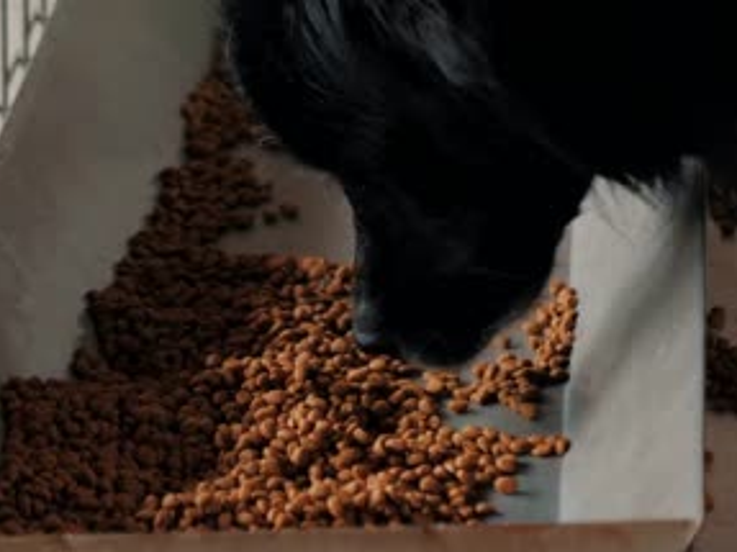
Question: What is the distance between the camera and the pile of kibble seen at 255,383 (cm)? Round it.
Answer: about 193 cm

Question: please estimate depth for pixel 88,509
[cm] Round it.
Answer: about 180 cm

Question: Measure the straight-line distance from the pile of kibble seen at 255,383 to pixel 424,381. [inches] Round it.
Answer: about 4 in

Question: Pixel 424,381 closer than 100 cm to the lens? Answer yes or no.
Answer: no

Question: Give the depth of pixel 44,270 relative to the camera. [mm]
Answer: about 1933 mm

